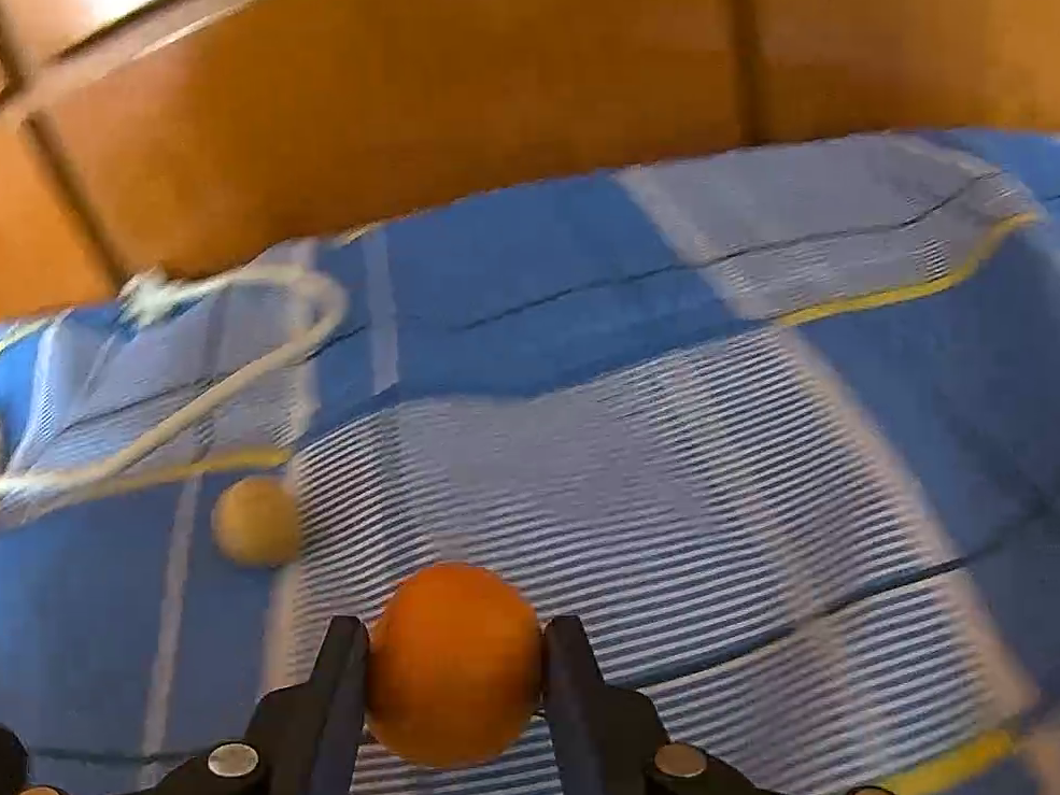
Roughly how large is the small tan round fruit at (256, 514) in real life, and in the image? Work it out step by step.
Real span: about 2.7 cm
Endpoints: (256, 477), (256, 566)
Span in the image = 566 - 477 = 89 px
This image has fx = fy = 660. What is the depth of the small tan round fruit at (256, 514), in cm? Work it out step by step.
Depth = focal length * real span / span in the image = 660 * 2.7 / 89 = 20.0 cm
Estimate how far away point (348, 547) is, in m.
0.191
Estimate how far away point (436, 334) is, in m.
0.251
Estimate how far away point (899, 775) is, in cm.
10.5
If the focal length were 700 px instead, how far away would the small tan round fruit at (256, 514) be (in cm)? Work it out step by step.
Depth = focal length * real span / span in the image = 700 * 2.7 / 89 = 21.2 cm
